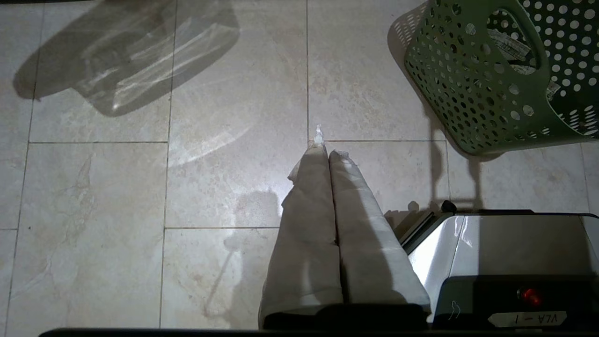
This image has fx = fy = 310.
**Question:** How far is the point at (502, 79) from where the picture was taken?
**Answer:** Close to 18.3 inches.

**Question:** Tell me the distance from the camera to the point at (305, 80).
**Answer:** Its depth is about 29.1 inches.

**Question:** i need the depth for the point at (522, 51)
**Answer:** Close to 25.8 inches.

